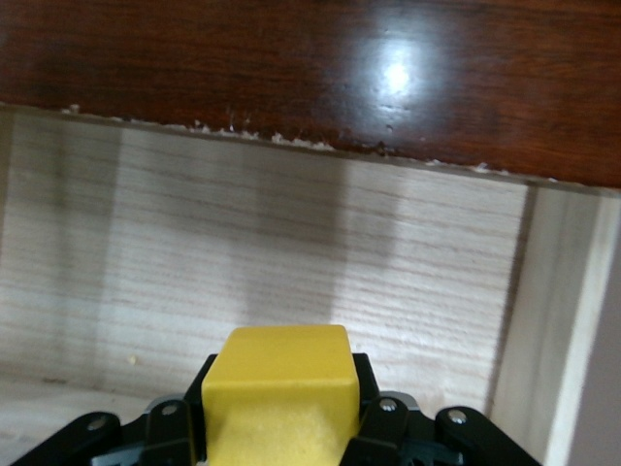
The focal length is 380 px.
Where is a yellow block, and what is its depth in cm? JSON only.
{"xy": [281, 392], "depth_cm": 11.6}
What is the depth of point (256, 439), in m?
0.117
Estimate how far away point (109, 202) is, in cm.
21.6
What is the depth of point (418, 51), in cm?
12.2
